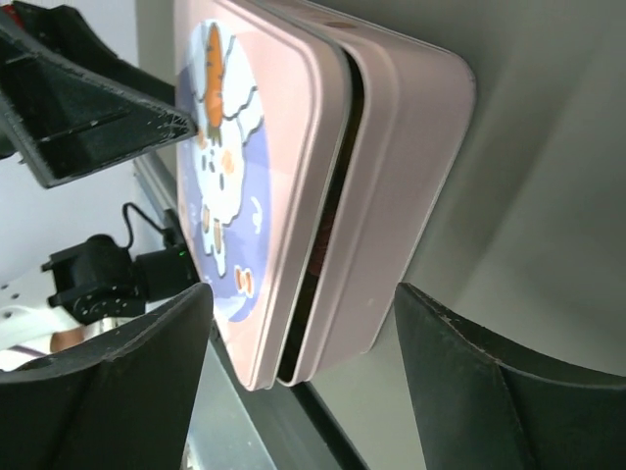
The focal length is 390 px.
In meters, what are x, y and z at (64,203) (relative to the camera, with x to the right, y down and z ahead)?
(-0.446, -0.056, 0.681)

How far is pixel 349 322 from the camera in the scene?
0.198 metres

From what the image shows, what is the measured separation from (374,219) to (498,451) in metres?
0.099

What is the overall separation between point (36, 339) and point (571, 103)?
0.481 m

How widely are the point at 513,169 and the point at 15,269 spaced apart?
84.3cm

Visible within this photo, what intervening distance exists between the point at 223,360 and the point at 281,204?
1.265ft

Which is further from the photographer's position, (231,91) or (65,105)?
(65,105)

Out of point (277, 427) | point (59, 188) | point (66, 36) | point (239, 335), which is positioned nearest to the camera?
point (239, 335)

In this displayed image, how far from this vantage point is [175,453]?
0.355 ft

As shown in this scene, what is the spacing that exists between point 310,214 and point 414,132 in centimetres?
4.8

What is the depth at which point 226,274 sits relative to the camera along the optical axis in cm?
21.5

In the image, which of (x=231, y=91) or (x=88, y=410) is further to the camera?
(x=231, y=91)

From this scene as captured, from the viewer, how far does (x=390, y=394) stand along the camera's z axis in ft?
0.746

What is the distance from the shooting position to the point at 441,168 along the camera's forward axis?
6.31 inches

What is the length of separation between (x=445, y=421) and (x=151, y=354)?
0.074 metres

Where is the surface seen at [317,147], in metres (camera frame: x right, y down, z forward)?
(0.002, -0.028, 0.125)

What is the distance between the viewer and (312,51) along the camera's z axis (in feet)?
0.388

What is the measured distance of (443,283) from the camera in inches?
7.05

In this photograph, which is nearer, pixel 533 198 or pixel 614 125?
pixel 614 125

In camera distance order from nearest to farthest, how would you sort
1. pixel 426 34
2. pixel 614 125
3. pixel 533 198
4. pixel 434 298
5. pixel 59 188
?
pixel 614 125, pixel 533 198, pixel 426 34, pixel 434 298, pixel 59 188

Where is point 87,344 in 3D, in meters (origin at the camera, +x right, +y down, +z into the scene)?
(-0.050, 0.024, 0.083)

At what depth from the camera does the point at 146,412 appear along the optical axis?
0.289 feet

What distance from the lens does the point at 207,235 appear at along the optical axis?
236 millimetres
